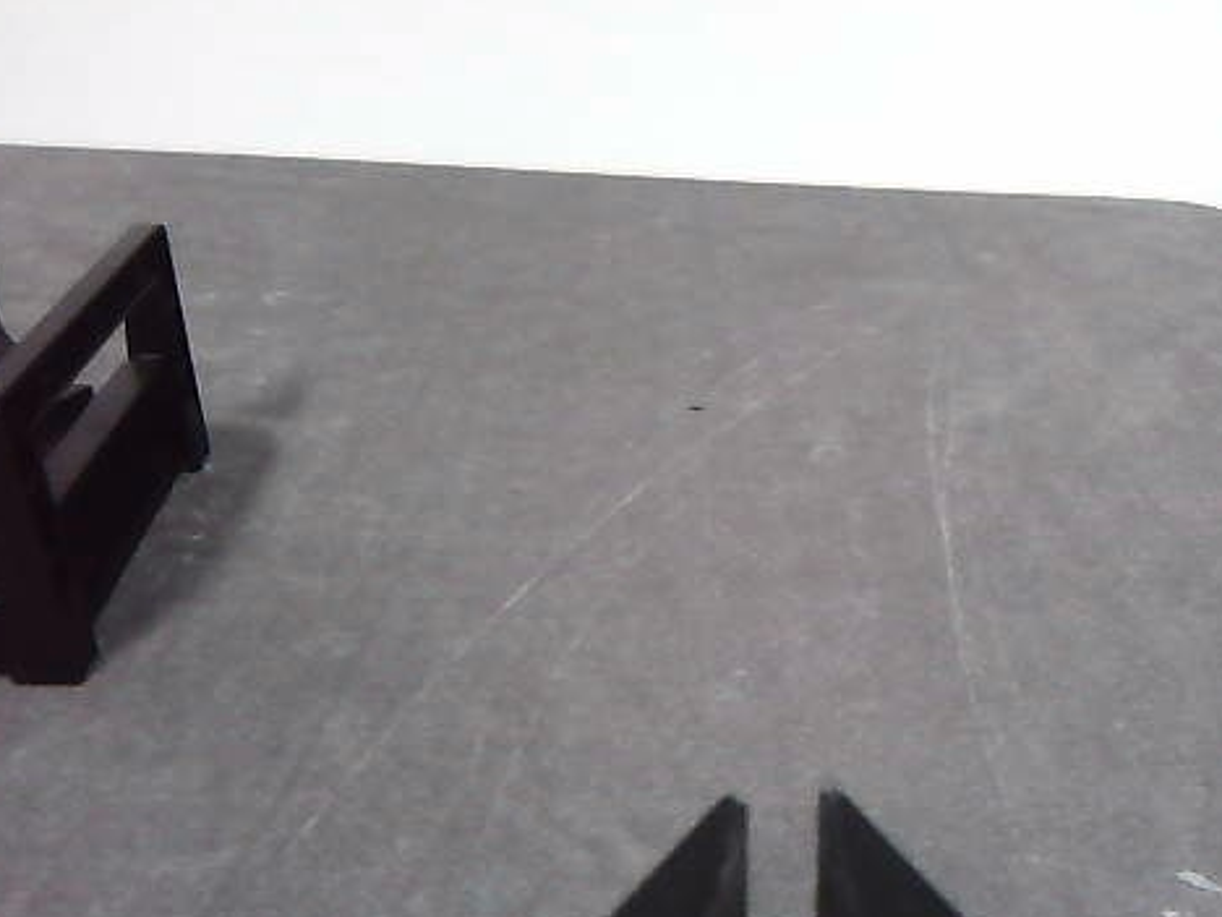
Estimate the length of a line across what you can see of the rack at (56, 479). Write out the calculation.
Real size ≈ 9.8 cm
Edges: (66, 293), (66, 683)
Size in pixels = 683 - 293 = 390 px
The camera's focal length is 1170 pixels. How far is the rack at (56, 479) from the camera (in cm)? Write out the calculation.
Depth = focal length × real size / size in pixels = 1170 × 9.8 / 390 = 29.4 cm
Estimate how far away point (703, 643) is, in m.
0.333
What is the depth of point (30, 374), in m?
0.269
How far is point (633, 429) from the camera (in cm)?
43.4
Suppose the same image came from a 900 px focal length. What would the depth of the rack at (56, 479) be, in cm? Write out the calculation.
Depth = focal length × real size / size in pixels = 900 × 9.8 / 390 = 22.6 cm
